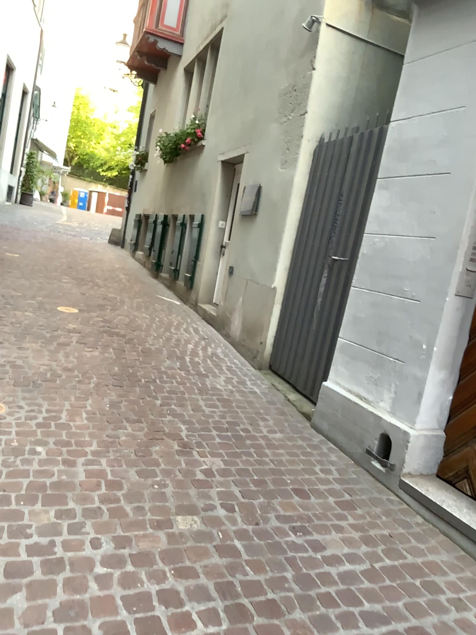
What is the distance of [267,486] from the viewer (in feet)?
8.77

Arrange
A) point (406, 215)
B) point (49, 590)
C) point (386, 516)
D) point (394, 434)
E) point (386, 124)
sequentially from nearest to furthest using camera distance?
point (49, 590), point (386, 516), point (394, 434), point (406, 215), point (386, 124)

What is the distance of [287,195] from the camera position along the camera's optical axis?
465 cm

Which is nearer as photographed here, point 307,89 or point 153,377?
point 153,377

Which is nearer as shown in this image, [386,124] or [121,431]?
[121,431]

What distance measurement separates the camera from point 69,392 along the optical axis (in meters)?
3.40

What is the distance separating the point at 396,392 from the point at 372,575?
1146 millimetres

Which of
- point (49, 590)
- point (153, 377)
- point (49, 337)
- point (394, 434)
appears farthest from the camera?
point (49, 337)

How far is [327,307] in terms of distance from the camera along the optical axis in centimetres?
397

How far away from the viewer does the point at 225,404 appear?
148 inches

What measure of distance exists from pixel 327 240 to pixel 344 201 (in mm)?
332

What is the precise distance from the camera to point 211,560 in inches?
79.2

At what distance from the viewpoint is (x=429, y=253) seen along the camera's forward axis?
9.55 feet

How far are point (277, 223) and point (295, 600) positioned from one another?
345cm

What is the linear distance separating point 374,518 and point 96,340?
2.91m

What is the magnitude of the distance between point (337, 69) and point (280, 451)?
3.29m

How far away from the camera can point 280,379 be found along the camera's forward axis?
4574 millimetres

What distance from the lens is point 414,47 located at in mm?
3250

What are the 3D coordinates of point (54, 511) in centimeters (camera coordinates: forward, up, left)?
(214, -81, 74)

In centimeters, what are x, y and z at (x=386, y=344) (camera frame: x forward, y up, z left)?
(314, -20, -89)

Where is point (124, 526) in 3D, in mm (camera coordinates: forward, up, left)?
(2127, -864, 454)

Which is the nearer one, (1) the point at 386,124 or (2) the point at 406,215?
(2) the point at 406,215

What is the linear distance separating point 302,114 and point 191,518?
3.63 m
